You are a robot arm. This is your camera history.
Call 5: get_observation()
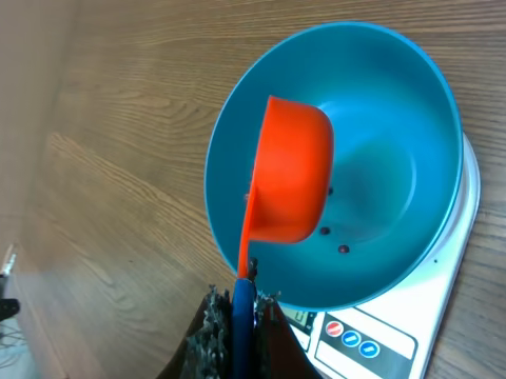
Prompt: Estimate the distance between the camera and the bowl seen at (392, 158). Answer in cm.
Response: 23.4

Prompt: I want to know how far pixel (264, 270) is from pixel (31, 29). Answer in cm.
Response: 80.4

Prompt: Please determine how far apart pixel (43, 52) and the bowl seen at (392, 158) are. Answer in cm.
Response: 82.3

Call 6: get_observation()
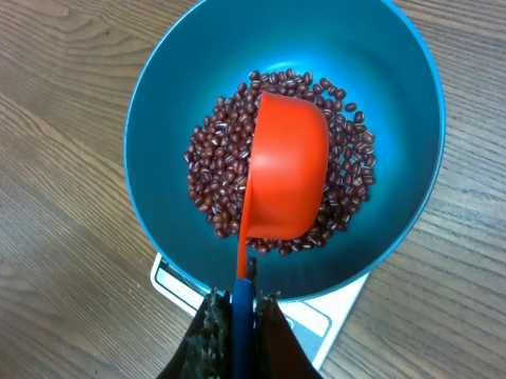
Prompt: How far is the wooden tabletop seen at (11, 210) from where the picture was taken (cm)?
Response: 38.2

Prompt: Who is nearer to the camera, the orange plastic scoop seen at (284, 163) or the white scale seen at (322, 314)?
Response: orange plastic scoop

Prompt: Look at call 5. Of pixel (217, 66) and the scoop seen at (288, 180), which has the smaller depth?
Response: scoop seen at (288, 180)

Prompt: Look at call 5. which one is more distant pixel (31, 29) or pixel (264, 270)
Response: pixel (31, 29)

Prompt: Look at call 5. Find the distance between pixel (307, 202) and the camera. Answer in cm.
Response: 12.8

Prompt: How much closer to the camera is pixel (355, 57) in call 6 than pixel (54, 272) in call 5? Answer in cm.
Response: 46.5

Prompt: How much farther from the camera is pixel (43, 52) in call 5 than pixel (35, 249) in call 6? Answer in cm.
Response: 39.5

